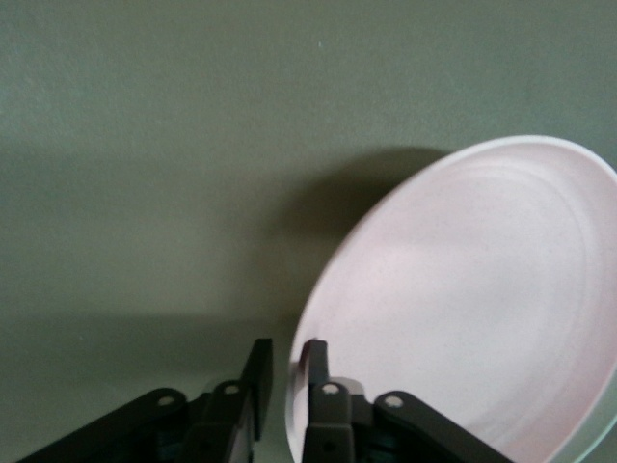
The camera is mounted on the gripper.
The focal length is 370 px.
Question: How far away from the viewer does the pink plate at pixel (x=472, y=309) sit?
Answer: I'd estimate 20.1 cm.

Question: How far is the surface at (x=50, y=193) from where the picture was taken?
Answer: Estimated at 15.3 cm.

Question: Please verify whether the lens is less than 30 cm from the surface at (x=132, y=252).
Answer: Yes.

Question: Please give distance of the surface at (x=132, y=252) from the surface at (x=360, y=273).
Answer: 10.4 cm

Question: Is the surface at (x=242, y=411) set back farther from the camera than the surface at (x=517, y=141)?
Answer: No.

